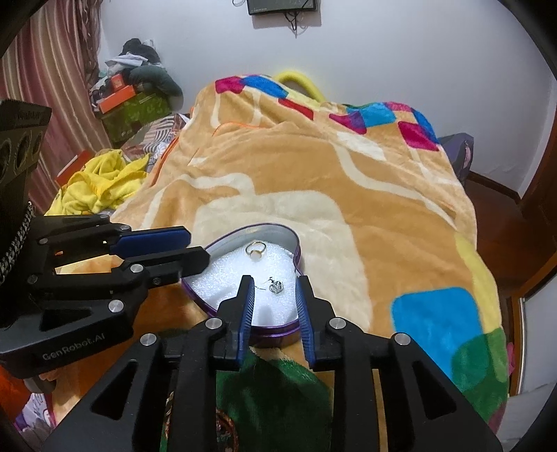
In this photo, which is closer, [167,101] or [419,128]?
[419,128]

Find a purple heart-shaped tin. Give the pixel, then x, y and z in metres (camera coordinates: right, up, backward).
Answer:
(296, 249), at (0.020, -0.015, -0.168)

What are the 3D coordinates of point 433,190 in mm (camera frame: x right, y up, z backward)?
(331, 81, -342)

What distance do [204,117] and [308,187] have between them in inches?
17.12

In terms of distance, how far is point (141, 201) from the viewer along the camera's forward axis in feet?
0.931

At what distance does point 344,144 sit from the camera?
44.9cm

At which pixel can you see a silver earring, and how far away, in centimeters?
[276,286], 15.6 centimeters

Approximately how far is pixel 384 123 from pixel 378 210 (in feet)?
1.443

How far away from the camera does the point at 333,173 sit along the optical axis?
246 mm

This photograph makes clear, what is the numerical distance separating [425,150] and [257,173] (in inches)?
18.36

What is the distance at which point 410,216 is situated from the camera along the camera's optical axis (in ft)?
0.675

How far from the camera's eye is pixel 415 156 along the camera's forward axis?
0.422 meters

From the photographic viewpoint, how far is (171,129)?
86.0cm

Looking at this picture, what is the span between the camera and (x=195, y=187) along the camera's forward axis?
0.883 ft

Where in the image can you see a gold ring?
(255, 249)

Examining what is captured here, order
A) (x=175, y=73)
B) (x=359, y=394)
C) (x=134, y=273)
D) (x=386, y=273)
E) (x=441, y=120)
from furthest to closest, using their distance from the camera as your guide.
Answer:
(x=175, y=73) → (x=441, y=120) → (x=386, y=273) → (x=134, y=273) → (x=359, y=394)

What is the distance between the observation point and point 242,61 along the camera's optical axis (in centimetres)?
108.0

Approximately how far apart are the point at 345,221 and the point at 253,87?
0.504 metres

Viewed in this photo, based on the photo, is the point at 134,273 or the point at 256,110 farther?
the point at 256,110

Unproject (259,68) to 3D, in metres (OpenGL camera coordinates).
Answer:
(-0.075, 1.042, -1.098)
